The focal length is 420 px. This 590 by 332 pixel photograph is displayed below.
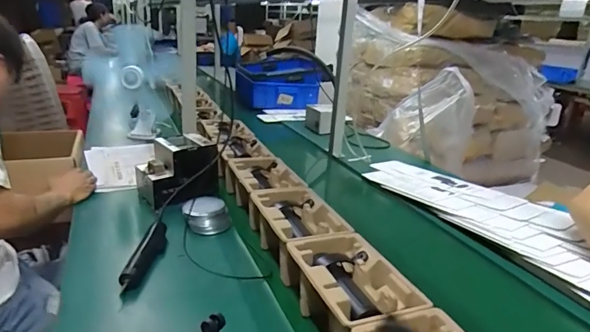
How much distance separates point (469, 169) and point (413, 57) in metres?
0.79

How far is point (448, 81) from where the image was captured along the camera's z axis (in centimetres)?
172.2

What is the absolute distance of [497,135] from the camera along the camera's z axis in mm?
2384

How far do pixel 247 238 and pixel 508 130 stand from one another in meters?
1.95

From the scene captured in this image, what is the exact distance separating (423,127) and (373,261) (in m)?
1.08

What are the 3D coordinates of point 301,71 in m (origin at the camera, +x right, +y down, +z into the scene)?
(0.035, -0.512, 2.259)

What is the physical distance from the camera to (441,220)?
1100 mm

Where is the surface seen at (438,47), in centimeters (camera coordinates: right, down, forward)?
(77.4, -64.1, 225.4)

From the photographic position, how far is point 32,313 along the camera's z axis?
33.22 inches

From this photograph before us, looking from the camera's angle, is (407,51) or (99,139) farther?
(407,51)

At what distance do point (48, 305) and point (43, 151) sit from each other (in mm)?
705

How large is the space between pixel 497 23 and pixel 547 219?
156.7cm

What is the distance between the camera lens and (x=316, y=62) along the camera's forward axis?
2.27 meters

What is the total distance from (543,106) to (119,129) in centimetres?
228.3

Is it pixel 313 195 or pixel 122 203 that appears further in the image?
pixel 122 203

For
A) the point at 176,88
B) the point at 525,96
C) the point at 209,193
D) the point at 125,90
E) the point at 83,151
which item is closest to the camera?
the point at 209,193

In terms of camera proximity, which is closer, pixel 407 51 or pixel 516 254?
pixel 516 254

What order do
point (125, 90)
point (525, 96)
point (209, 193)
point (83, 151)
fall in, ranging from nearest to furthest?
point (209, 193) < point (83, 151) < point (125, 90) < point (525, 96)

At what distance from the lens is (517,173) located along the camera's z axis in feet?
8.32

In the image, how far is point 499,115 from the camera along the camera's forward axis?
2348 millimetres

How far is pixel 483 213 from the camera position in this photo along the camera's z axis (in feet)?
3.48

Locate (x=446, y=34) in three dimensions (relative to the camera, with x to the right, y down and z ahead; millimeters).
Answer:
(808, -700, 2220)

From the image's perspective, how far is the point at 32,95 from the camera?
2.44 meters
